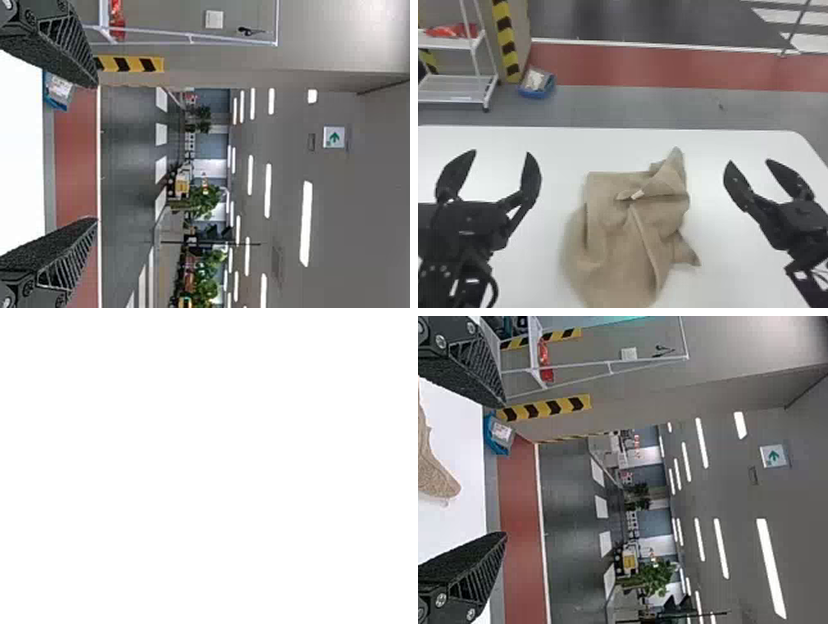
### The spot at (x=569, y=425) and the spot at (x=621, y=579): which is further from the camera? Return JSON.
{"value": "spot at (x=621, y=579)"}

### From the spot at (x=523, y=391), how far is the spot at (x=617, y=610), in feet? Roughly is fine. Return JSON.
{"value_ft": 19}

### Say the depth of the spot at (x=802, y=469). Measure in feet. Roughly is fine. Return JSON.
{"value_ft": 9}

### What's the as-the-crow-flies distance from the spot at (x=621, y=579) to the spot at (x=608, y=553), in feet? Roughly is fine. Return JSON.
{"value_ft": 4}

